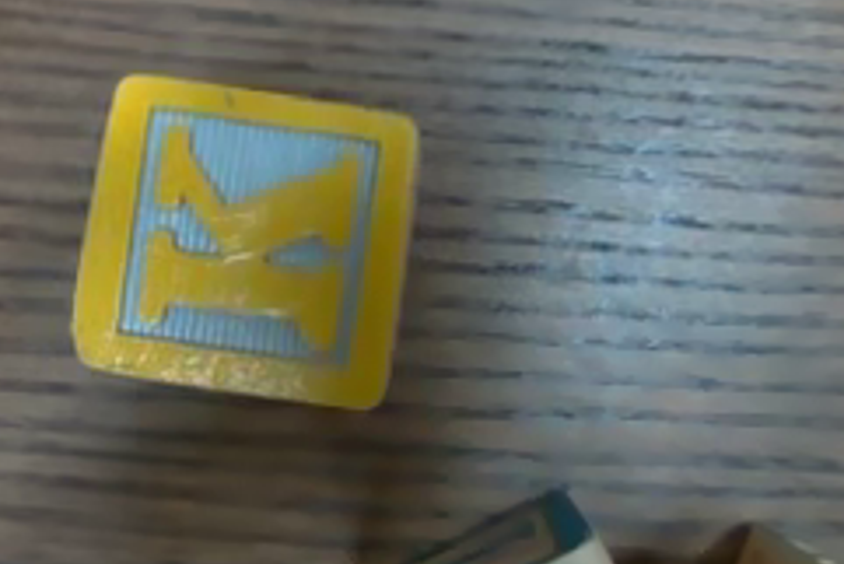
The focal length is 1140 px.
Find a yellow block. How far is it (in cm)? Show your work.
Location: (246, 243)
Edge pixels: (89, 218), (404, 266)
Apparent span = √((404 − 89)² + (266 − 218)²) = 319 px
Real span ≈ 3.1 cm
Depth = focal length × real span / apparent span = 1140 × 3.1 / 319 = 11.1 cm
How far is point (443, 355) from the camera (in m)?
0.143
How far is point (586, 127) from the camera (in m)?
0.145
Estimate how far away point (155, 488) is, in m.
0.140
